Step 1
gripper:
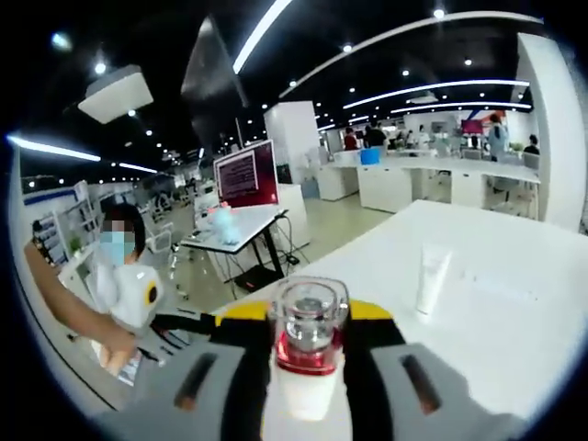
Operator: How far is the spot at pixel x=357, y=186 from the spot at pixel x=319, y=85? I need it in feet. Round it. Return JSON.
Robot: {"answer_ft": 8}
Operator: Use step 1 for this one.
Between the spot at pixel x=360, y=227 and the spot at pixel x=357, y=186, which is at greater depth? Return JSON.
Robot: {"answer": "spot at pixel x=357, y=186"}
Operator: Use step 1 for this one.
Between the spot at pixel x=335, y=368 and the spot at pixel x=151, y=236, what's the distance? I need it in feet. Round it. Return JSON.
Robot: {"answer_ft": 10}
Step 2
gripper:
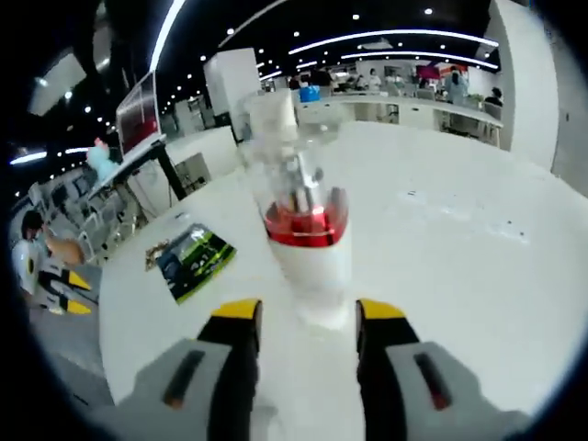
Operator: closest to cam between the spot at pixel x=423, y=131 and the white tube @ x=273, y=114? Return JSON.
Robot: {"answer": "white tube @ x=273, y=114"}
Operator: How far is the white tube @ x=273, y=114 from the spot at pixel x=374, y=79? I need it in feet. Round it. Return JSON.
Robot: {"answer_ft": 19}
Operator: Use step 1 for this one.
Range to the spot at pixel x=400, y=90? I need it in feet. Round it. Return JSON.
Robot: {"answer_ft": 12}
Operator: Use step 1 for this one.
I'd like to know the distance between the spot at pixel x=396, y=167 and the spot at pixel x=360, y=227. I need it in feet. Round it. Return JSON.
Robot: {"answer_ft": 3}
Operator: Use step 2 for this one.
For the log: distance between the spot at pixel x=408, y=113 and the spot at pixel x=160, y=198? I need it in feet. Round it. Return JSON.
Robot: {"answer_ft": 9}
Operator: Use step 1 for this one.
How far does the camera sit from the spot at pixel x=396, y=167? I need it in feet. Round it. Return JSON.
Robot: {"answer_ft": 8}
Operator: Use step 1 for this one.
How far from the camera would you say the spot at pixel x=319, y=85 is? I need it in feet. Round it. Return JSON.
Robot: {"answer_ft": 12}
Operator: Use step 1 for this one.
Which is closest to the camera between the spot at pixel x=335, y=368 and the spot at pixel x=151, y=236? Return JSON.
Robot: {"answer": "spot at pixel x=335, y=368"}
